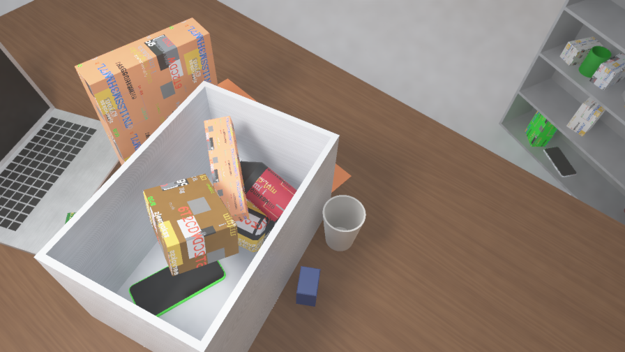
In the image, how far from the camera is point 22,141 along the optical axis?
3.159 feet

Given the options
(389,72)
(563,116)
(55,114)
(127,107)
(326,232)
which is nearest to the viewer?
(127,107)

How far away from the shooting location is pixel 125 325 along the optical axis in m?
0.665

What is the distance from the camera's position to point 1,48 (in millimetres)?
904

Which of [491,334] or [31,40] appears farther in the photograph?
[31,40]

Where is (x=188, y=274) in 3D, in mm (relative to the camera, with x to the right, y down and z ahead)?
(-218, 172, 809)

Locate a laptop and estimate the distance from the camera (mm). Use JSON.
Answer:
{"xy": [44, 160], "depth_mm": 938}

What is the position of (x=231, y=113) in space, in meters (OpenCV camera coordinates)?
(-0.144, -0.111, 0.816)

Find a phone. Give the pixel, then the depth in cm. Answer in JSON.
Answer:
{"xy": [174, 289], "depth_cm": 79.2}

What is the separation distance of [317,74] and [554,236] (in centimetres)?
64.3

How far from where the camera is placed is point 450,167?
3.257 ft

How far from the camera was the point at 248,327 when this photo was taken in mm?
689

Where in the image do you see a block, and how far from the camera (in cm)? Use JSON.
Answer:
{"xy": [307, 286], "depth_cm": 76.5}

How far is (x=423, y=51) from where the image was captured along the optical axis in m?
2.379

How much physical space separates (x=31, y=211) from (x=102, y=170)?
145mm

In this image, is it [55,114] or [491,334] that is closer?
[491,334]

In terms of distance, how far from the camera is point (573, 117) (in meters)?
1.773

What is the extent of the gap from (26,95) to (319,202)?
664 mm

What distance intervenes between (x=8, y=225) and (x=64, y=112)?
289 mm

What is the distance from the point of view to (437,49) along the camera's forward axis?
2.391 metres

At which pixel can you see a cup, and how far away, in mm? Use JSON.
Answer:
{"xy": [344, 219], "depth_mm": 870}
